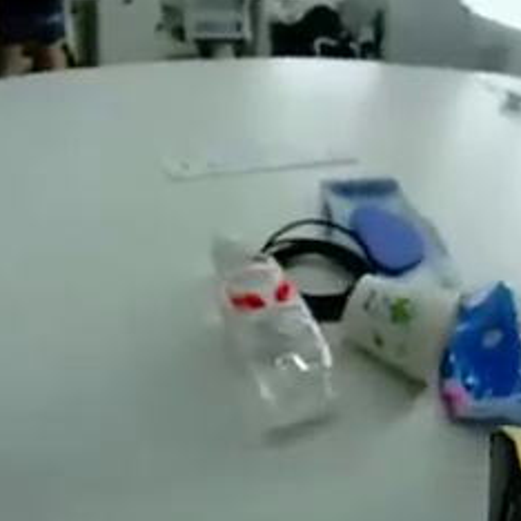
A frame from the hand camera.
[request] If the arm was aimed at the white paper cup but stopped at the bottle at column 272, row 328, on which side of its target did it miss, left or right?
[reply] left
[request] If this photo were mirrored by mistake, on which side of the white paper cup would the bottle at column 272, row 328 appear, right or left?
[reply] right
